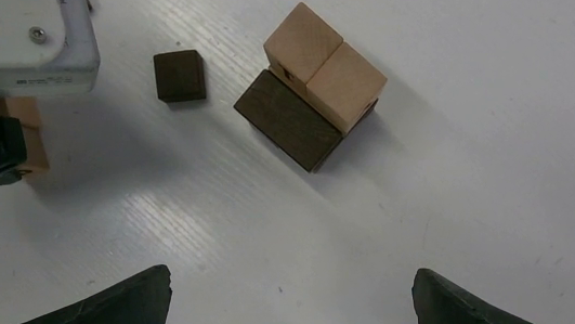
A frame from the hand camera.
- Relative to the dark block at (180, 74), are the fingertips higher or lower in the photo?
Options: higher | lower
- lower
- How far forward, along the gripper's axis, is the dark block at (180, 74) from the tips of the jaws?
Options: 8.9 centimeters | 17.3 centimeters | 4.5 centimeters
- 17.3 centimeters
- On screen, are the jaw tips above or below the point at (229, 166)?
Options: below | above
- below
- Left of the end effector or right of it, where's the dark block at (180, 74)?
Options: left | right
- left
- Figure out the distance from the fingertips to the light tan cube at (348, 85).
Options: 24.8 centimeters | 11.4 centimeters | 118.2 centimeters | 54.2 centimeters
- 11.4 centimeters
